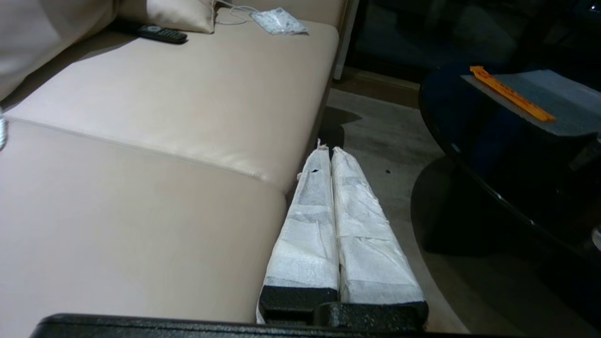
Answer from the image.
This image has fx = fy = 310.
The camera is separated from the spot at pixel column 29, row 72 by 0.542m.
Between the spot at pixel column 287, row 69 and the spot at pixel column 385, row 160, the more distant from the lens is the spot at pixel column 385, row 160.
Between the spot at pixel column 360, row 22 and the spot at pixel column 572, row 135, the greater distance from the camera belongs to the spot at pixel column 360, row 22.
The camera is separated from the spot at pixel column 111, row 229 by 0.354m.
The segment joining the spot at pixel column 385, row 160 and the spot at pixel column 441, row 162 has a length of 0.257m.
